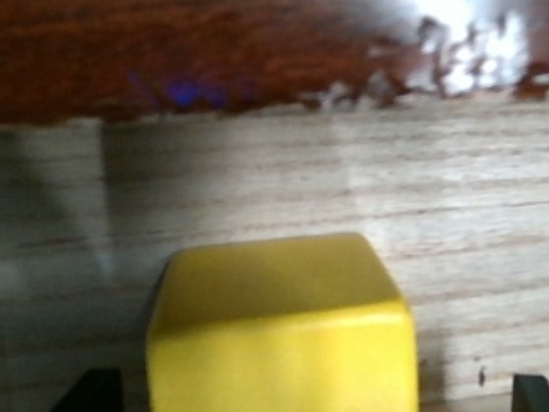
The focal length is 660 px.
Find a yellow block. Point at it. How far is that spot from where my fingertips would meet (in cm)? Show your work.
Where the fingertips would meet: at (323, 390), depth ~ 16.4 cm
Yellow block: at (281, 344), depth ~ 12.2 cm
Forward = object depth - fingertip depth = 12.2 - 16.4 = -4.2 cm
Right of the fingertips ~ -0.5 cm
Down from the fingertips ~ -2.4 cm
Total distance = sqrt(forward**2 + right**2 + down**2) = sqrt((-4.2)**2 + (-0.5)**2 + (-2.4)**2) = 4.9 cm
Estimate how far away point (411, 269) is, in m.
0.178
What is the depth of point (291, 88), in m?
0.074
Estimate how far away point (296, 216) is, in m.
0.170
